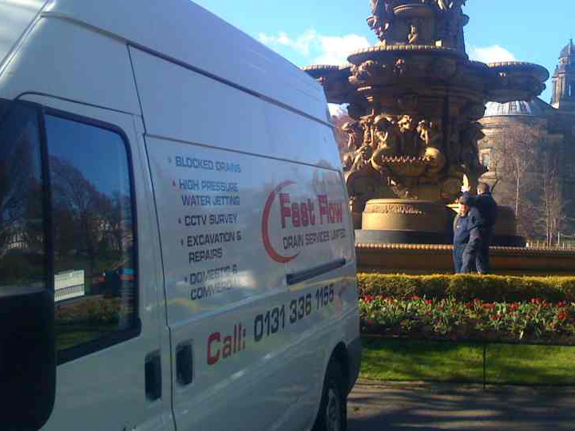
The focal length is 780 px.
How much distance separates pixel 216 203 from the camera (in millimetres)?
3910

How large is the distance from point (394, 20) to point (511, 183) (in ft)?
179

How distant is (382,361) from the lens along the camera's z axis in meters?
9.12

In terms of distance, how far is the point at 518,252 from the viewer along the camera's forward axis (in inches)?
567

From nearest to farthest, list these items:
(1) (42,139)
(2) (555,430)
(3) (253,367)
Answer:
(1) (42,139) < (3) (253,367) < (2) (555,430)

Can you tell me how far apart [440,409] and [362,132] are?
12775mm

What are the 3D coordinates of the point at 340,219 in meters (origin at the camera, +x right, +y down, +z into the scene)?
(0.46, 0.04, 6.72)

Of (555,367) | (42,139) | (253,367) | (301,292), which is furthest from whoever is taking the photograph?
(555,367)

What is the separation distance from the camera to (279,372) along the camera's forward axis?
470cm

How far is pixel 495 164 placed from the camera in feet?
222

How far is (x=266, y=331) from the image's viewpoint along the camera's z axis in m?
4.48

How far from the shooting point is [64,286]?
279 cm

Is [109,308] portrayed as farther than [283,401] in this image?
No

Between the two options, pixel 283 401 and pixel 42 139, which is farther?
pixel 283 401

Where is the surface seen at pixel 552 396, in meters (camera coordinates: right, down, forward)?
(2.87, 1.96, 8.43)

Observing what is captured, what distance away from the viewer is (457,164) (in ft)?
61.8

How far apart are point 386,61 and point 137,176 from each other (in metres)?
15.1

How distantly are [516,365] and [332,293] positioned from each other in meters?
3.81

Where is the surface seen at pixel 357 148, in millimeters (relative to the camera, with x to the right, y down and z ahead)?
(1827, -1743, 20383)

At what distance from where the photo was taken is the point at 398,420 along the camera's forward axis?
7.46 m

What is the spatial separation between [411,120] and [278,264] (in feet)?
47.4

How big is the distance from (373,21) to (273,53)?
48.0 ft
